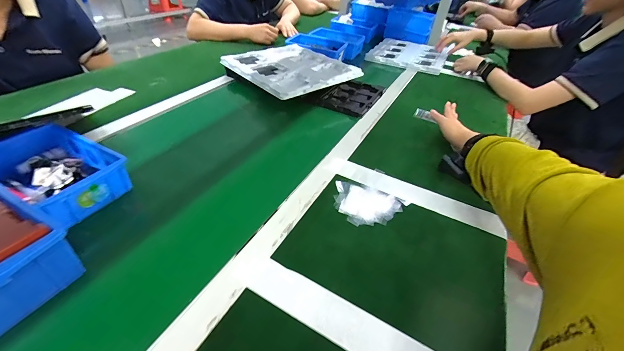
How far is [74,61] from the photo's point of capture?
888mm

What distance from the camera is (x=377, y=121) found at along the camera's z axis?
0.74m

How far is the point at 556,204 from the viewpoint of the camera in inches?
11.13

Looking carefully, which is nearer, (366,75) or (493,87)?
(493,87)

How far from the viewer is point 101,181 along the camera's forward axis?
1.437 feet

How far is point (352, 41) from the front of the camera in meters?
1.14

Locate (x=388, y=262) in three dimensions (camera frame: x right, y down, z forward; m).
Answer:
(0.106, 0.121, 0.405)

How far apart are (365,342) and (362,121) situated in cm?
51.6

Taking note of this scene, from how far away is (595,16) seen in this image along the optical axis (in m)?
0.87

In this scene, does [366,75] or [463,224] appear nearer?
[463,224]

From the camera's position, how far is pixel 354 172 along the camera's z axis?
57.8 centimetres

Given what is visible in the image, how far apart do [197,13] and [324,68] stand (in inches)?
25.25

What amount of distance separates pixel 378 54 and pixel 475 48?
37.2 centimetres

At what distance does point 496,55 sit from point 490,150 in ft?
3.00

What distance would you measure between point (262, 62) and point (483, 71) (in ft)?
2.43

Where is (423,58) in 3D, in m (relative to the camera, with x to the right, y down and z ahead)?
(0.435, -0.456, 1.138)

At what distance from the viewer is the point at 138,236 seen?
55.8cm

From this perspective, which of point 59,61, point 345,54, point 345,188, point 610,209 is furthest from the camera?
point 345,54

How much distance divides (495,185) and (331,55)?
28.10 inches

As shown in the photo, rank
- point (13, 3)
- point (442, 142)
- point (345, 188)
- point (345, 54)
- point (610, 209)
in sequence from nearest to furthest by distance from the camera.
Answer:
point (610, 209)
point (345, 188)
point (442, 142)
point (13, 3)
point (345, 54)

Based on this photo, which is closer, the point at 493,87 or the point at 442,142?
the point at 442,142

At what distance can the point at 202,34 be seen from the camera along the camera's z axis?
111.5 cm

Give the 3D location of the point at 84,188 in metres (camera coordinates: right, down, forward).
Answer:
(-0.327, 0.019, 0.420)
